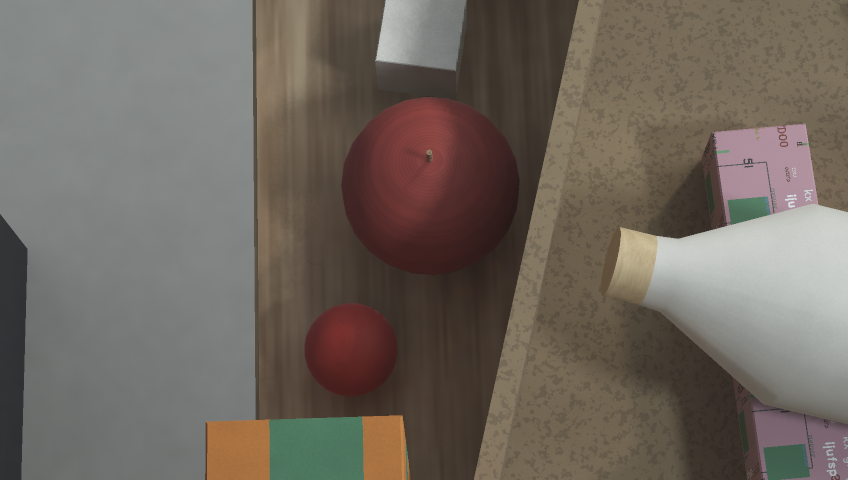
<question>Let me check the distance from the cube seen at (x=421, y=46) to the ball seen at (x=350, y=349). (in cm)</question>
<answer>15.1 cm.</answer>
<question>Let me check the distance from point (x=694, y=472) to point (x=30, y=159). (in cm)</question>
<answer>116.1 cm.</answer>
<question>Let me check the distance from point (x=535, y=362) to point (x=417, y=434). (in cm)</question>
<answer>6.5 cm.</answer>
